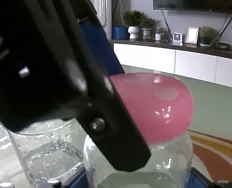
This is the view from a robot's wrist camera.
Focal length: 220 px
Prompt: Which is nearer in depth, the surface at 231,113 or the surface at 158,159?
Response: The surface at 158,159, it seems.

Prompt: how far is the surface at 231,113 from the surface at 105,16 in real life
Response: Estimated: 223.0 centimeters.

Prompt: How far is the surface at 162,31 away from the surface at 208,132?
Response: 197.8 centimeters

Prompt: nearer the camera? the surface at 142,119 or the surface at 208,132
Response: The surface at 142,119 is in front.

